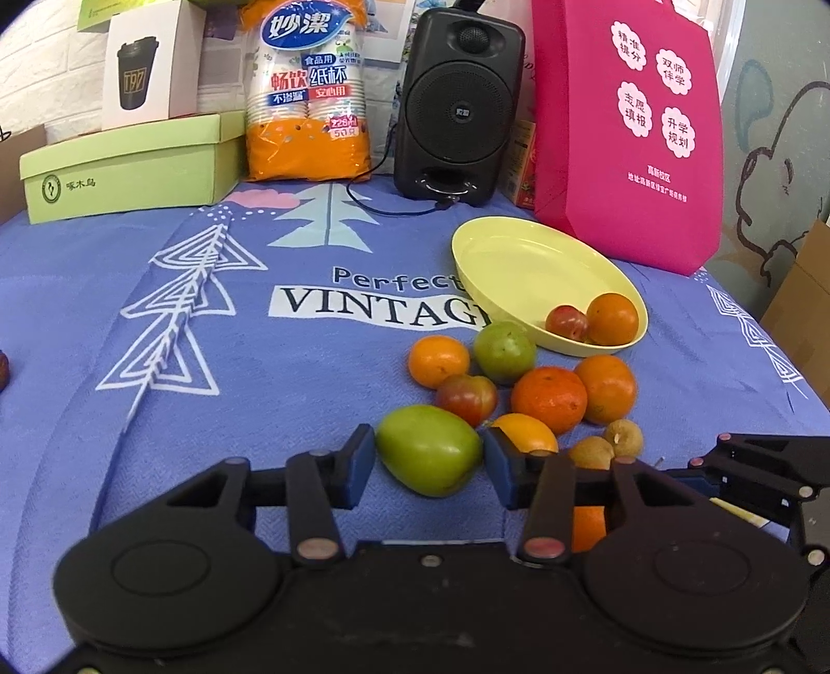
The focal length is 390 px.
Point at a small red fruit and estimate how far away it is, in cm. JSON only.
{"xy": [471, 398], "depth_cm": 19.1}
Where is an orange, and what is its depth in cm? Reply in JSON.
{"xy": [551, 396], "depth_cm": 18.9}
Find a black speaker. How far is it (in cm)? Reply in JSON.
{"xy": [462, 80], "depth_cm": 34.1}
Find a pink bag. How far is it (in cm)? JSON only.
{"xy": [629, 137], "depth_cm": 35.9}
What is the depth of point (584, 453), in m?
0.169
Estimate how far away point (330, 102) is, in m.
0.365
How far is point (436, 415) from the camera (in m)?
0.153
